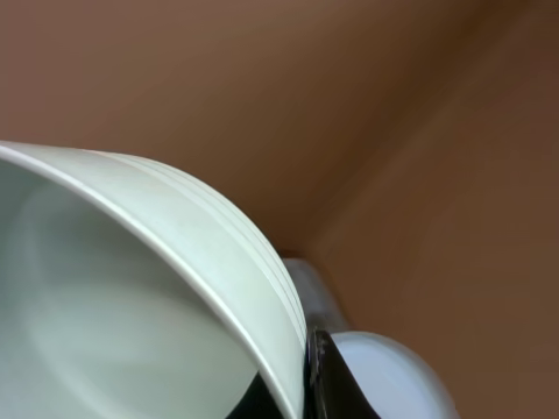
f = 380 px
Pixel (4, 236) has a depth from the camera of 117 millimeters.
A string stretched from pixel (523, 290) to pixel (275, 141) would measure 330 millimeters.
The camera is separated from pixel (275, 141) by 430 millimeters.
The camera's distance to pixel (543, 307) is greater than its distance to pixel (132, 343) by 266 millimeters.
